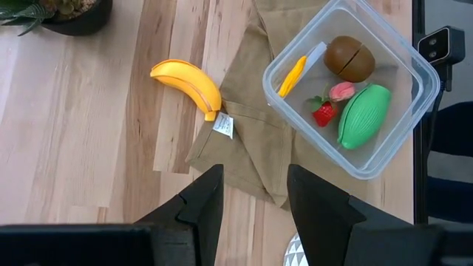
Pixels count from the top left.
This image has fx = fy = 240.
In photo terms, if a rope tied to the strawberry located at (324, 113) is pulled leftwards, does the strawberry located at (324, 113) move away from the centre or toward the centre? Toward the centre.
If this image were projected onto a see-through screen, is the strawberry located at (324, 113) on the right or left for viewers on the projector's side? Right.
